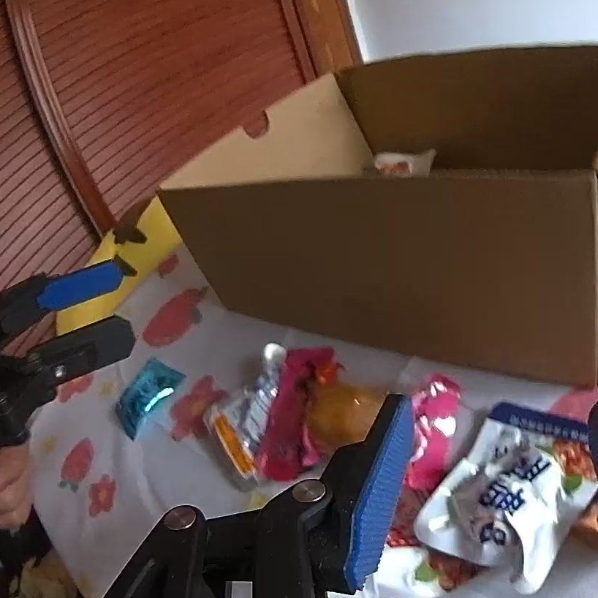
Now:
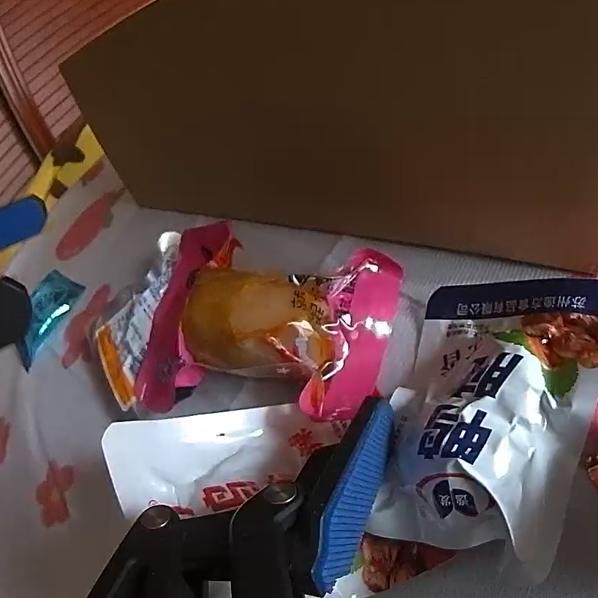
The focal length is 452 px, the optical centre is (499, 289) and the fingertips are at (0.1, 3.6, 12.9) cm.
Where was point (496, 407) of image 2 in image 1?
[530, 488]
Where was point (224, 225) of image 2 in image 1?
[326, 348]
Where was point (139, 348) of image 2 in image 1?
[257, 433]
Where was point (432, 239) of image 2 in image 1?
[473, 360]
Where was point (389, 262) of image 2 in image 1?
[450, 382]
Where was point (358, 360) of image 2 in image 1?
[433, 450]
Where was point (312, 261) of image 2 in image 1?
[390, 376]
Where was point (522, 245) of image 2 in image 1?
[537, 367]
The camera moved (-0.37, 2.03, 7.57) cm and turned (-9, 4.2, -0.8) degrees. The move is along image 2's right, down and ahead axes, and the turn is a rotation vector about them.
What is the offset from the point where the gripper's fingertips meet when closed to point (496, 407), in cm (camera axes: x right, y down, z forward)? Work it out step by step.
In image 1: (530, 488)
Lens distortion: too large to triangulate
Depth ≈ 10.8 cm
Right of the camera = (x - centre x) · depth / focal length = (496 - 499) · 10.8 / 452 = -0.1 cm
Down from the camera = (y - centre y) · depth / focal length = (407 - 289) · 10.8 / 452 = 2.8 cm
Offset = (right, down, depth) - fingertips = (-0.1, 2.8, 10.8) - (0.1, 3.6, 12.9) = (-0.2, -0.8, -2.1) cm
Between the fingers? maybe
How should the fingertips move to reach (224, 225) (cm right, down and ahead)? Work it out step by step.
In image 1: (326, 348)
Lens distortion: too large to triangulate
Depth ≈ 15.3 cm
Right of the camera ≈ -10.8 cm
Down from the camera ≈ -2.5 cm
Offset = (right, down, depth) - fingertips = (-10.8, -2.5, 15.3) - (0.1, 3.6, 12.9) = (-10.9, -6.1, 2.4) cm
Between the fingers? no
